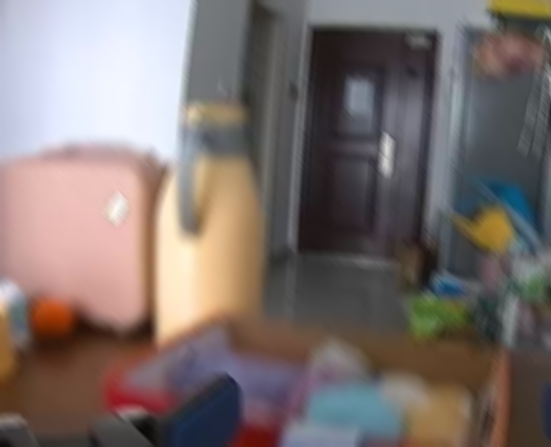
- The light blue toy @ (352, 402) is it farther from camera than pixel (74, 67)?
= no
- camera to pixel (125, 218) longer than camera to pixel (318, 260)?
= no
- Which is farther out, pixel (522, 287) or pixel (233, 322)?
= pixel (522, 287)
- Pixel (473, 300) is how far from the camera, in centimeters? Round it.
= 282
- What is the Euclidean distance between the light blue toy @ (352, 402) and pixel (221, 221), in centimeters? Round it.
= 30
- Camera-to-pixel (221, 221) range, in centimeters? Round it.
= 67
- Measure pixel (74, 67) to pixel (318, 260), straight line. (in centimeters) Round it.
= 275
